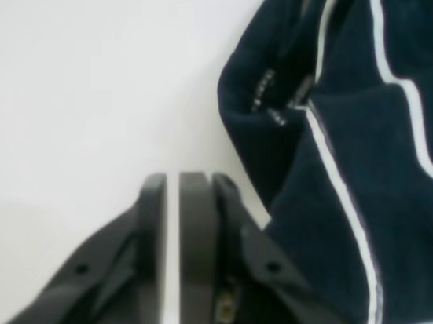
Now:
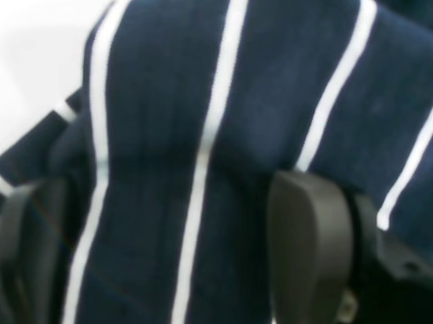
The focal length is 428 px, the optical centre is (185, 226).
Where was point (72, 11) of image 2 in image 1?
out of view
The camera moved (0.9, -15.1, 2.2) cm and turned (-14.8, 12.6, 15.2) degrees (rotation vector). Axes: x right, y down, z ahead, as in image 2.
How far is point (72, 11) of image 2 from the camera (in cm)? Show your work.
In image 1: out of view, so can't triangulate
Estimated depth ≈ 12.0 cm
